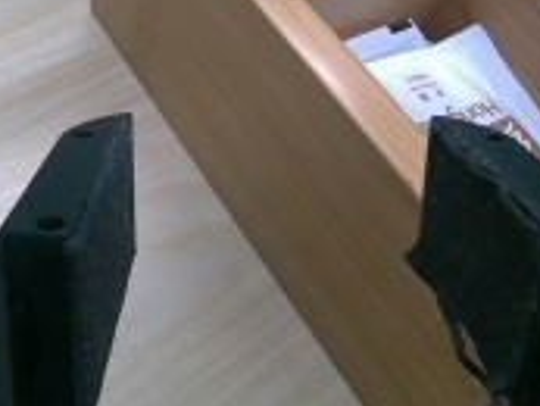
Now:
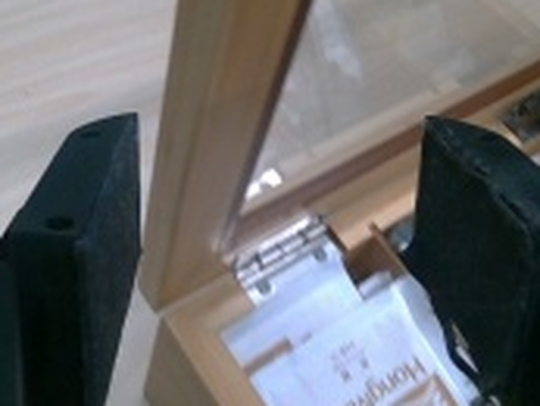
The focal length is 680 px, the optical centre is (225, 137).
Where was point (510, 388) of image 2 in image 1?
on the gripper
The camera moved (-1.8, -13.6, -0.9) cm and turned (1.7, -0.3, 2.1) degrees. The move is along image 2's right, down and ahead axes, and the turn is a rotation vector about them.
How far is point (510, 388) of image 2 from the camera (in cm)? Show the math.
In image 1: it moves with the camera, so can't triangulate
Depth by eye ≈ 7.6 cm
